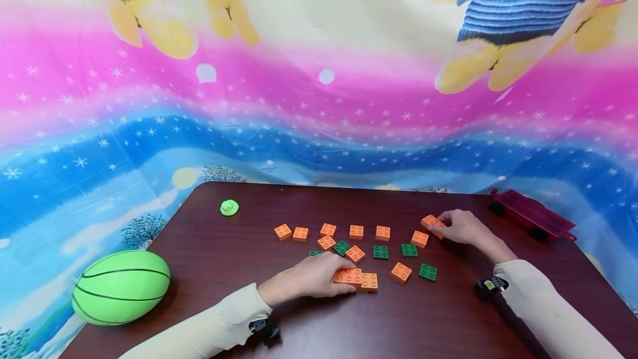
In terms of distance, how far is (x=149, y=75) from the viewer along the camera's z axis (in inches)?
19.83

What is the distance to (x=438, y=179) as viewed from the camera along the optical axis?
26.84 inches

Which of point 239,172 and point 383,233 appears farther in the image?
point 239,172

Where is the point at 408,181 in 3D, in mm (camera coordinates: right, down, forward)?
(243, 5, 687)

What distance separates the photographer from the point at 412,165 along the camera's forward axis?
63.0cm

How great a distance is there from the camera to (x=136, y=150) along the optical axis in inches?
21.01

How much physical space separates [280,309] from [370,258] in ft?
0.71

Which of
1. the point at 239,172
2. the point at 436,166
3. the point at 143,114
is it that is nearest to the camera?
the point at 143,114

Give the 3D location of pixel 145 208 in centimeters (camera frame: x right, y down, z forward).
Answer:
(-43.5, 7.9, 58.0)

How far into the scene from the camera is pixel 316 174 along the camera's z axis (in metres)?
0.65

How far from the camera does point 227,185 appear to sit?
0.76 meters

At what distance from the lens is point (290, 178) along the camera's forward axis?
69.8 centimetres

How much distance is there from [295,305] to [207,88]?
521 millimetres

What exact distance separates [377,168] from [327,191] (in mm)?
179

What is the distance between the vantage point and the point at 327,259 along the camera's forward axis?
430 mm

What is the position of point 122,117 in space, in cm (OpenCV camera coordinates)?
(-43.4, -14.8, 51.3)

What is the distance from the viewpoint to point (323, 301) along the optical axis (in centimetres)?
47.0

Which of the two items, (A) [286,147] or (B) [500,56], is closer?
(B) [500,56]

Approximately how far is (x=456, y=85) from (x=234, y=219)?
0.59 metres

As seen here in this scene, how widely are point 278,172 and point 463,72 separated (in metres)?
0.49

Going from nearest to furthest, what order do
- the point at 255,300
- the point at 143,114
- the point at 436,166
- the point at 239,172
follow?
the point at 255,300 → the point at 143,114 → the point at 436,166 → the point at 239,172

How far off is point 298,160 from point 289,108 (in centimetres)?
16.9

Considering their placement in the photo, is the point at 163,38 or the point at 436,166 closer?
the point at 163,38
